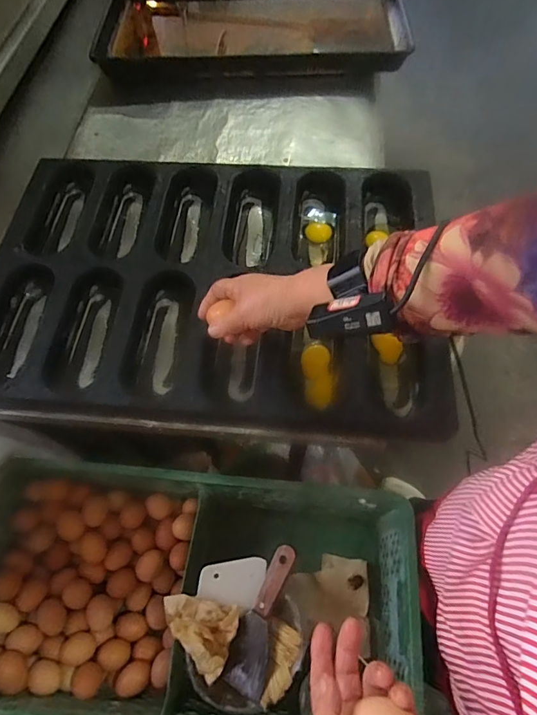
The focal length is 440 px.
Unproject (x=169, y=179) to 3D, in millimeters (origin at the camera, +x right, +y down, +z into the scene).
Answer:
(-152, -272, 662)

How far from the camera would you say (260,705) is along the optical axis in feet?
1.953

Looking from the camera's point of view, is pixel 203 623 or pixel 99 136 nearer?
pixel 203 623

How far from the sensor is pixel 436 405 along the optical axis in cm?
47.1

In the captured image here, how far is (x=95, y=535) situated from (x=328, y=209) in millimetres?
649

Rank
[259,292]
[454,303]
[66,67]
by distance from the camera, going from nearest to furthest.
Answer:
[454,303] < [259,292] < [66,67]

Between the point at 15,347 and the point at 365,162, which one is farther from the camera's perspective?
the point at 365,162

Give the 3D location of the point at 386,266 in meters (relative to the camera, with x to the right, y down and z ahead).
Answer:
(0.096, -0.075, 0.359)

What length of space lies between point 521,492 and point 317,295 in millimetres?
232

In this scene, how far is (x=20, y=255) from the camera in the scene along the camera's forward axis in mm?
590

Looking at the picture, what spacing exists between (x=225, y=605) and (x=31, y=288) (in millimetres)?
533

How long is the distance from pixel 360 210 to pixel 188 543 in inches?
23.12

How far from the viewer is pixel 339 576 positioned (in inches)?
29.36

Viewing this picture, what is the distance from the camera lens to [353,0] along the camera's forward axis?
1024 millimetres

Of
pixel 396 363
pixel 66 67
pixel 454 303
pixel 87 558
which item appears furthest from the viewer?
pixel 66 67

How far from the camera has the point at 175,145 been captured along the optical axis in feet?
2.465

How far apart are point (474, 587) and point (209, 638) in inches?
15.80

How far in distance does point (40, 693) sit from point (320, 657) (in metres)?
0.508

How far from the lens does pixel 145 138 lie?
76.0 centimetres

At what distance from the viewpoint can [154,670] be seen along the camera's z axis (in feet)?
2.171

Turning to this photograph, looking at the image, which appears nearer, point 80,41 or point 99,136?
point 99,136

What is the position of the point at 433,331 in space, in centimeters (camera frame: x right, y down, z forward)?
(14.1, -2.3, 37.5)

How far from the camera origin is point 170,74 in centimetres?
84.0
